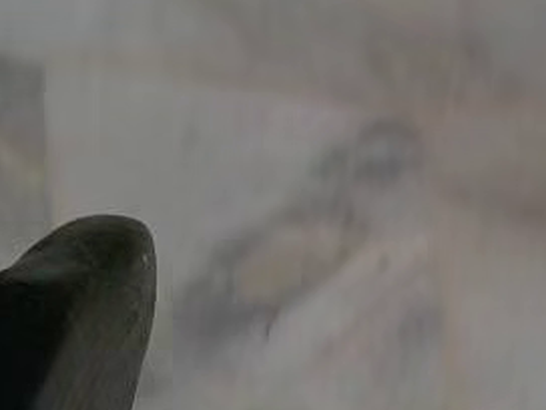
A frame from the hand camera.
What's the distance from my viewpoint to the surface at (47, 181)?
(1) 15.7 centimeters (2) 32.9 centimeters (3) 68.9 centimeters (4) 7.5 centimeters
(3)
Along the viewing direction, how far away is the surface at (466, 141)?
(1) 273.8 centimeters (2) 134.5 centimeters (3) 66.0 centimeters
(3)
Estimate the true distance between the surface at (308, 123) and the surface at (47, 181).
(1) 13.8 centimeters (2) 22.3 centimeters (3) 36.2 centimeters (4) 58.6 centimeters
(2)
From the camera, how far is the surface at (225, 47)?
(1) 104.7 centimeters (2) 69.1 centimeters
(2)
